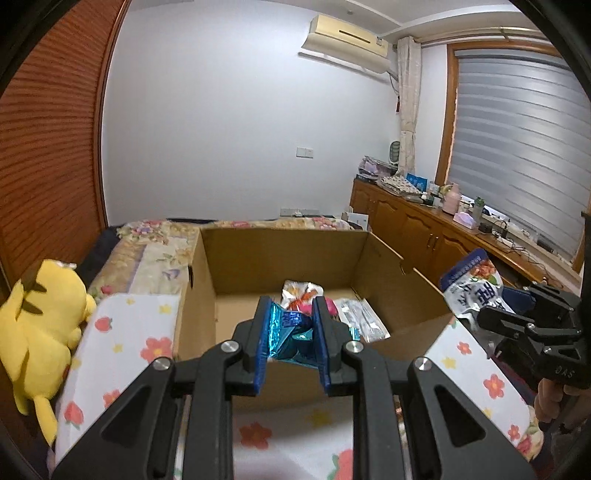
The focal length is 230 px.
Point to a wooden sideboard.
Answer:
[425,232]

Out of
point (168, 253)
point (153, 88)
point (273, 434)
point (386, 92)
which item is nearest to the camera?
point (273, 434)

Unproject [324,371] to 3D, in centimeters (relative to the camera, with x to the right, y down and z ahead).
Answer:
(1.1, 4.7, 7.4)

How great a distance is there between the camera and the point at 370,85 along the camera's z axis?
1.821m

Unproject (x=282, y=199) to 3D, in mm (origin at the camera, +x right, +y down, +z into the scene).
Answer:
(-112, -444, 2175)

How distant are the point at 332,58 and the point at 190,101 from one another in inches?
54.12

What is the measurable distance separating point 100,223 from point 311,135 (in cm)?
184.1

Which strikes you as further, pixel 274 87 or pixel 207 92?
pixel 274 87

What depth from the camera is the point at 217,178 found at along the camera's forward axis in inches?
74.21

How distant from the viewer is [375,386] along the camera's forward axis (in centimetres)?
6.0

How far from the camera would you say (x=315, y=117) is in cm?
187.5

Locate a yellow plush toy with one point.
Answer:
(41,332)

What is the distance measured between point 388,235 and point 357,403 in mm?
1951

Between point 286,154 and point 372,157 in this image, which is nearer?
point 286,154

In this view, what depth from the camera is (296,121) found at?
72.78 inches

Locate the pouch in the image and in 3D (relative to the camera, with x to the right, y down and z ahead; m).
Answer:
(473, 288), at (0.147, 0.036, 0.141)

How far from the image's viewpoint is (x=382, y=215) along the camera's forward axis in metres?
1.892

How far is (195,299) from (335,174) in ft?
7.194

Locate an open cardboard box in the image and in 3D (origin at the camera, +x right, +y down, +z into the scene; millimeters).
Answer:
(281, 254), at (-21, 17, 381)

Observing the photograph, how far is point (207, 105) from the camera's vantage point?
5.084ft

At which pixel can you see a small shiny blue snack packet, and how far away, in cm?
(286, 334), 11.0 cm

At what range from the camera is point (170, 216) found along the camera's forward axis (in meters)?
1.898
